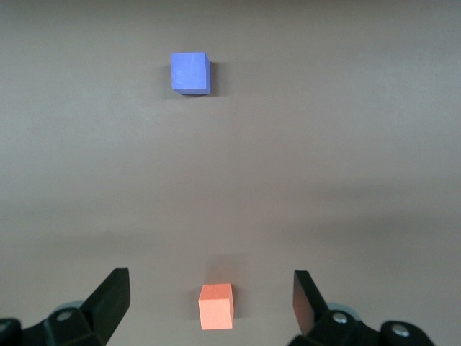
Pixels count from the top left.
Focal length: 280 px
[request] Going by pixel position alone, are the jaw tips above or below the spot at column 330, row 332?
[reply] above
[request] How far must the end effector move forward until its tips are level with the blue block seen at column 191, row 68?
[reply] approximately 0.332 m
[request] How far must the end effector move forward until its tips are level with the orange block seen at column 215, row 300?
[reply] approximately 0.341 m
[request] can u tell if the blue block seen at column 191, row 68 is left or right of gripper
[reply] left
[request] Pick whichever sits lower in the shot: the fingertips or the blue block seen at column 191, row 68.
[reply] the fingertips
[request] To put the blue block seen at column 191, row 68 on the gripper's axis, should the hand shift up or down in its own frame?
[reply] up
